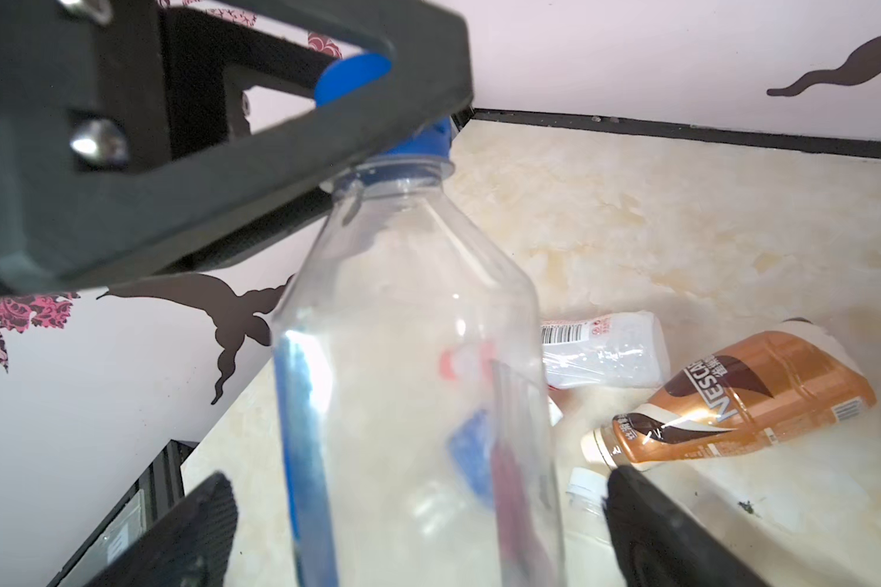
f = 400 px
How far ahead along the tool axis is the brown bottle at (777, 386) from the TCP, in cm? 11.4 cm
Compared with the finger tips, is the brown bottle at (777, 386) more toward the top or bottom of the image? Top
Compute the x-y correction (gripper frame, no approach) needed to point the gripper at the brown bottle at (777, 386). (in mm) Right: 215 mm / down: 78 mm
